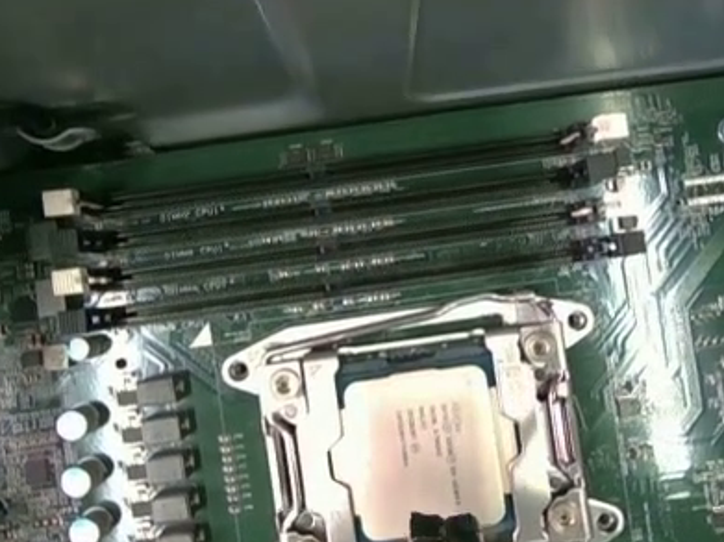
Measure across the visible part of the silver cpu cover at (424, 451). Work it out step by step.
True span ~ 8.2 cm
Edge pixels: (272, 475), (576, 428)
Span in the image = sqrt((576 - 272)**2 + (475 - 428)**2) = 308 px
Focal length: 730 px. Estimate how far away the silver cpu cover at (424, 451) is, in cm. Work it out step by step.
Distance from the camera = focal length * true span / span in the image = 730 * 8.2 / 308 = 19.4 cm
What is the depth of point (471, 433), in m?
0.194
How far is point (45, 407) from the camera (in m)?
0.200
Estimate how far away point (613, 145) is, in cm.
19.9
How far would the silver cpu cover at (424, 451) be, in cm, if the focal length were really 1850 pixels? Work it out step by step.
Distance from the camera = focal length * true span / span in the image = 1850 * 8.2 / 308 = 49.3 cm
